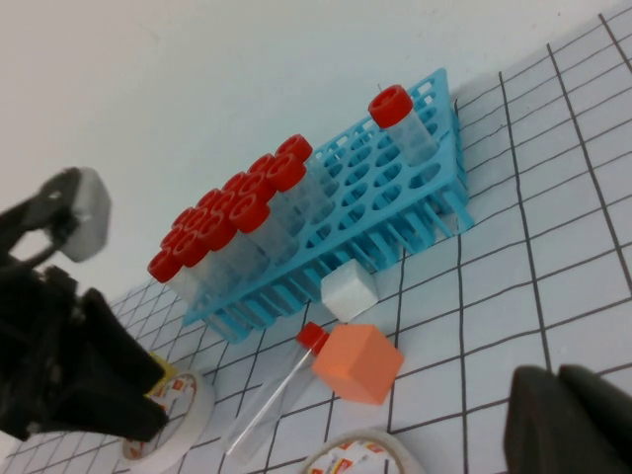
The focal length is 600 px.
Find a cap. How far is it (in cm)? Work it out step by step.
Position in the image: (391, 106)
Edges: (375, 121), (406, 90)
Span in pixels = √((406 − 375)² + (121 − 90)²) = 44 px
Real span ≈ 2.9 cm
Distance = focal length × real span / span in pixels = 600 × 2.9 / 44 = 39.5 cm
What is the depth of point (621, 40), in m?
0.467
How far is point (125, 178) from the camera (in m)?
0.721
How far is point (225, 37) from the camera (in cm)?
59.5
